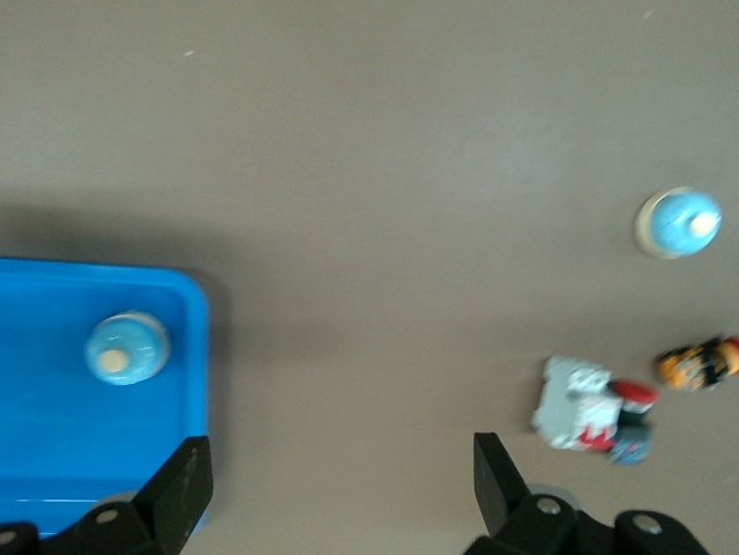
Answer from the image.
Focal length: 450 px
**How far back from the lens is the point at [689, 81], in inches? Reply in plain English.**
Its depth is about 16.3 inches.

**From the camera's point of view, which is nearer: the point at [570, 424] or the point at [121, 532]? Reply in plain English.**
The closer one is the point at [121, 532].

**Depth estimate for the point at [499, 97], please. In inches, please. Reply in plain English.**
The camera is 15.8 inches from the point at [499, 97].

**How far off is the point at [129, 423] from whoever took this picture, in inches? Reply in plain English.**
Depth: 16.5 inches.

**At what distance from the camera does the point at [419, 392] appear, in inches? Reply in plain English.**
17.4 inches or so.

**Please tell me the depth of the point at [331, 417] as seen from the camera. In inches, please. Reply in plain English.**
The camera is 17.3 inches from the point at [331, 417].

